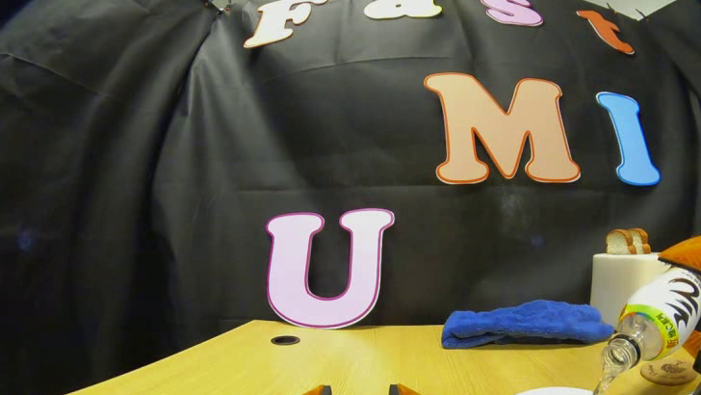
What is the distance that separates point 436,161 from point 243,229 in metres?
0.47

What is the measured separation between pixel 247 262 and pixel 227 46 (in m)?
0.76

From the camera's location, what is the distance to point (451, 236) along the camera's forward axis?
0.63 m

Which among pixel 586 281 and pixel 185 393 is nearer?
pixel 185 393

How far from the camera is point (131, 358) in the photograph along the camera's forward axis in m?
0.44

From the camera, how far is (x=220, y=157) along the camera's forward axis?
28.33 inches

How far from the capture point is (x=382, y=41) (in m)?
0.77

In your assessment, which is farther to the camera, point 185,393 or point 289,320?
point 289,320

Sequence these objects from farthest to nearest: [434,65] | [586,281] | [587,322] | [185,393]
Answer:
[434,65], [586,281], [587,322], [185,393]

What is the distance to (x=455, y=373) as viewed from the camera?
314 mm

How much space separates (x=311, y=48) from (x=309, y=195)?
19.79 inches

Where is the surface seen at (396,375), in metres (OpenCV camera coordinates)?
(0.058, 0.251, 0.324)

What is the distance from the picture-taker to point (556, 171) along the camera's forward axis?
593mm

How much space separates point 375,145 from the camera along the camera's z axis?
0.71 m

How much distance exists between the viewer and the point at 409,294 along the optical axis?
2.039ft

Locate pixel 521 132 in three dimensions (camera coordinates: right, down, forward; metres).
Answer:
(0.388, -0.188, 0.628)

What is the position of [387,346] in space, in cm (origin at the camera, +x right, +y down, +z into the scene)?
(6.2, 28.0, 45.6)

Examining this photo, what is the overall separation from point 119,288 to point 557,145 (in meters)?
1.01

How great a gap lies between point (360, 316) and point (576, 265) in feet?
1.66

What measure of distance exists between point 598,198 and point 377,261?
553 millimetres

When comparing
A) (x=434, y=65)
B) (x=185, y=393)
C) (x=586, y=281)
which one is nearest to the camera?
(x=185, y=393)

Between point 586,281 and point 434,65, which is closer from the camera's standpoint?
point 586,281

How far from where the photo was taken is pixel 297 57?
804 mm
